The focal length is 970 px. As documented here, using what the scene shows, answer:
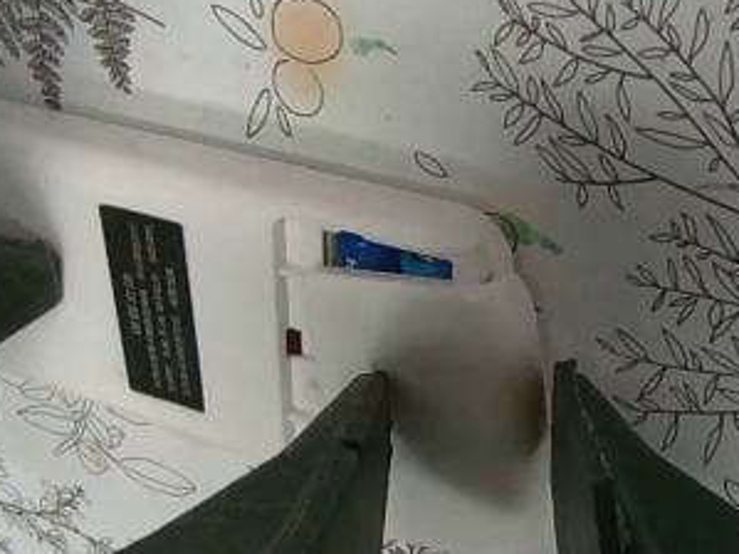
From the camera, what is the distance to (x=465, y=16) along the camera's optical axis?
13.8 cm

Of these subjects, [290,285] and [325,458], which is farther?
[290,285]

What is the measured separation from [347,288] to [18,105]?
0.253 ft

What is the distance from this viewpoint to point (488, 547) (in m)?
0.164

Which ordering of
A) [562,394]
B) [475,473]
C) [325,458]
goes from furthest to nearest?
[475,473] > [562,394] > [325,458]

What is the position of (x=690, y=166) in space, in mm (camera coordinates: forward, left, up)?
(130, -44, 15)

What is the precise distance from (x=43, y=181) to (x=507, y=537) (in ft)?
0.321

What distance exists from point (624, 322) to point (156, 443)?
113mm

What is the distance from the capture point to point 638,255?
140 mm

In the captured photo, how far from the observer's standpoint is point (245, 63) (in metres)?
0.160

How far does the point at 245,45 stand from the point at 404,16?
0.098ft

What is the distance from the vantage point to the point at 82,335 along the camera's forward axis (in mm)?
181

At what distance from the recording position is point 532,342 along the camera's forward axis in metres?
0.143

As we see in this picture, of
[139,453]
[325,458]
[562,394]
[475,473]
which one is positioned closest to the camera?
[325,458]

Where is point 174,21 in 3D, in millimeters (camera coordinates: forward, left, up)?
(164, 32, 42)

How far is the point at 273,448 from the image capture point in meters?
0.170

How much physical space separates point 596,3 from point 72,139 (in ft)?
0.291

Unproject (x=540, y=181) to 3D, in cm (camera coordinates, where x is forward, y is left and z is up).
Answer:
(14.3, -2.5, 1.4)

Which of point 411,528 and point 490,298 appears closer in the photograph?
point 490,298

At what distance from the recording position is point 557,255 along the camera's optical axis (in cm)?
14.7

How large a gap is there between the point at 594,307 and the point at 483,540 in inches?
1.78

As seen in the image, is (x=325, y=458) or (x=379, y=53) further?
(x=379, y=53)

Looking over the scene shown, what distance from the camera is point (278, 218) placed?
14.9 cm
